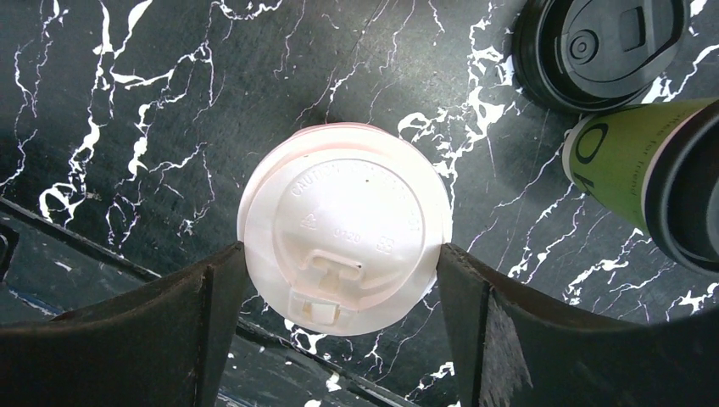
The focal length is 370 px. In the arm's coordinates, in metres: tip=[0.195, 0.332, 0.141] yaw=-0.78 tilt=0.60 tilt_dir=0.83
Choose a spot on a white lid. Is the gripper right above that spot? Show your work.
White lid: at (345, 216)
Spot straight below the gripper: (340, 250)
Gap right in the image ≈ 0.003 m
Gap up in the image ≈ 0.017 m
Image right, in the arm's axes = (cos(yaw), sin(yaw)) = (cos(-0.78), sin(-0.78)) = (0.711, -0.703)
Image up, in the arm's axes = (-sin(yaw), cos(yaw)) = (0.703, 0.711)
Move = gap right × image right + gap up × image up = 0.003 × (0.711, -0.703) + 0.017 × (0.703, 0.711) = (0.014, 0.010) m
New position = tip + move = (0.195, 0.332) + (0.014, 0.010) = (0.209, 0.342) m
Distance to move = √(0.014² + 0.010²) = 0.017 m
Lined up (within 0.02 m)? 0.017 < 0.02, so yes
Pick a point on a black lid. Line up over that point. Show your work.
Black lid: at (595, 47)
Spot straight below the gripper: (340, 250)
Gap right in the image ≈ 0.144 m
Gap up in the image ≈ 0.089 m
Image right, in the arm's axes = (cos(yaw), sin(yaw)) = (cos(-0.78), sin(-0.78)) = (0.711, -0.703)
Image up, in the arm's axes = (-sin(yaw), cos(yaw)) = (0.703, 0.711)
Move = gap right × image right + gap up × image up = 0.144 × (0.711, -0.703) + 0.089 × (0.703, 0.711) = (0.165, -0.038) m
New position = tip + move = (0.195, 0.332) + (0.165, -0.038) = (0.360, 0.294) m
Distance to move = √(0.165² + (-0.038)²) = 0.169 m
Lined up to begin with (within 0.02 m)? 0.169 ≥ 0.02, so no
